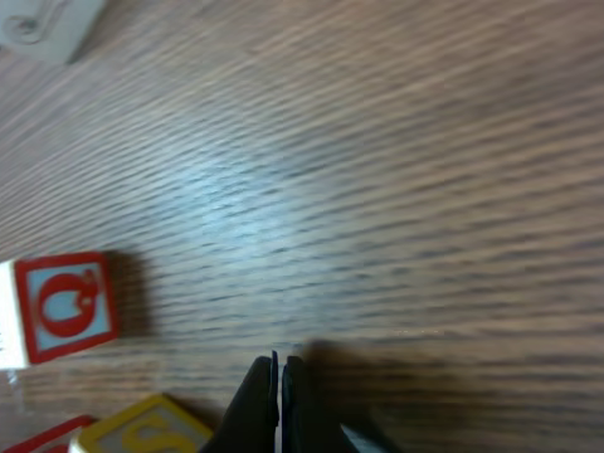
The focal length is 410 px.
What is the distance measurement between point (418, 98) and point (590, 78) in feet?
0.092

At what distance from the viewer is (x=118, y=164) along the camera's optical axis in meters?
0.126

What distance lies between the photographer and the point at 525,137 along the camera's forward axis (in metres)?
0.076

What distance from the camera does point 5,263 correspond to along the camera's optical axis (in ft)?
0.345

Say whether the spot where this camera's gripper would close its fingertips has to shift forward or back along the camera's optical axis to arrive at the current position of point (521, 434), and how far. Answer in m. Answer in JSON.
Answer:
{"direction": "back", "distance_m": 0.017}

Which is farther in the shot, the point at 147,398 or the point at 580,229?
the point at 147,398

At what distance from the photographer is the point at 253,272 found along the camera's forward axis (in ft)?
0.341

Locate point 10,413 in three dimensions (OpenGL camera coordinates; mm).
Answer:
(-123, -79, -165)

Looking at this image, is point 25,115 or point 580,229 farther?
point 25,115

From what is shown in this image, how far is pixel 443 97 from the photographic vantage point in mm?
81

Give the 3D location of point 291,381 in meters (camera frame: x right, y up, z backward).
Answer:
(-0.002, -0.030, -0.078)

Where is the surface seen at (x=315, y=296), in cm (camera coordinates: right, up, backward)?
(0.3, -1.6, -9.6)

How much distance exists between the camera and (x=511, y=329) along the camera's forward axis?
0.078 meters

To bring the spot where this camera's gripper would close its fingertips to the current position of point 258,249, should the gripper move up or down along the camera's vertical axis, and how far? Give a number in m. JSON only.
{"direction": "up", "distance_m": 0.029}

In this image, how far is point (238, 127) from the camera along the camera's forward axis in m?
0.104

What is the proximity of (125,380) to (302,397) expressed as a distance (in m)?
0.084

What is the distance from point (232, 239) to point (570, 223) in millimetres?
73

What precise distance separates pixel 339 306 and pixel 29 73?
144mm

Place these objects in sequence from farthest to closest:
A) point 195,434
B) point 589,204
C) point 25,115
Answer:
point 25,115
point 195,434
point 589,204

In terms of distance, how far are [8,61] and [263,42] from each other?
12.1 centimetres

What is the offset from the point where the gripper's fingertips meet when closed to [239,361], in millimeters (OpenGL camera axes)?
(-11, -1, -13)

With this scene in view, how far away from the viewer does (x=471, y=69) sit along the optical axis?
7.9 cm

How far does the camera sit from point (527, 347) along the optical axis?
7.7 cm

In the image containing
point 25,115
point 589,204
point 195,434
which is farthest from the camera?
point 25,115

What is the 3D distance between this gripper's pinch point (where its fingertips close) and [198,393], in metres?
0.034

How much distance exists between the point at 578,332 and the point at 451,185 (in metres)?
0.034

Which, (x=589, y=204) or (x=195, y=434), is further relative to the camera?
(x=195, y=434)
